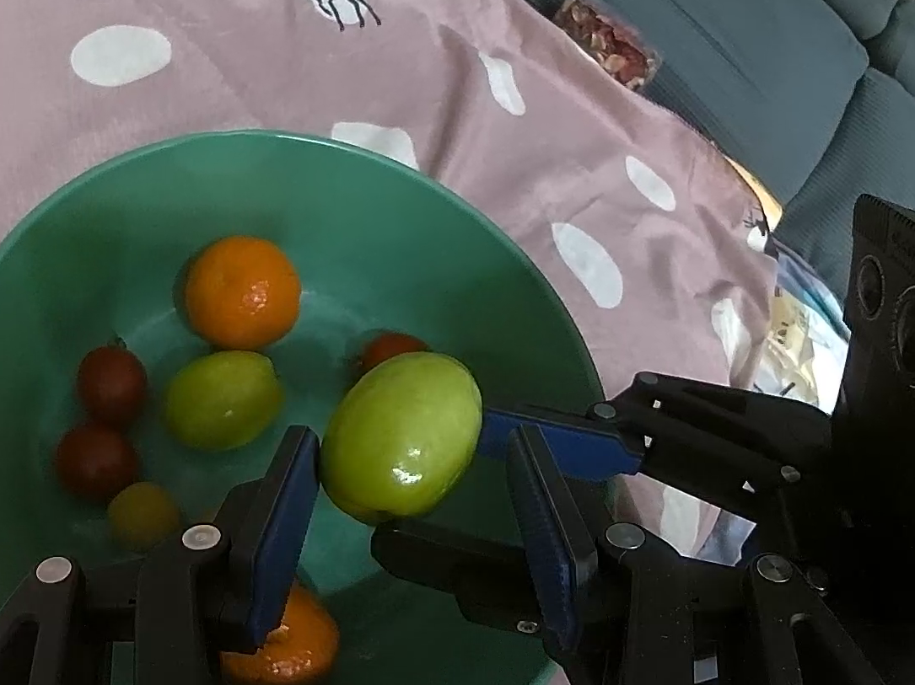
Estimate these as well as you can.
- Sweeping the big green fruit at <400, 441> away from the smaller green fruit at <221, 403> means moving it which way in the image, right or left?
- right
- Suppose the big green fruit at <400, 441> is rotated so it points at the smaller green fruit at <221, 403>. Does it then point left or right in the camera's view?
- left
- If both were the same real size, which would look smaller in the photo: the big green fruit at <400, 441> or the smaller green fruit at <221, 403>?
- the smaller green fruit
- Suppose you list the objects from nearest to farthest relative to the camera. Is the smaller green fruit at <221, 403> listed earlier than the big green fruit at <400, 441>?
- no
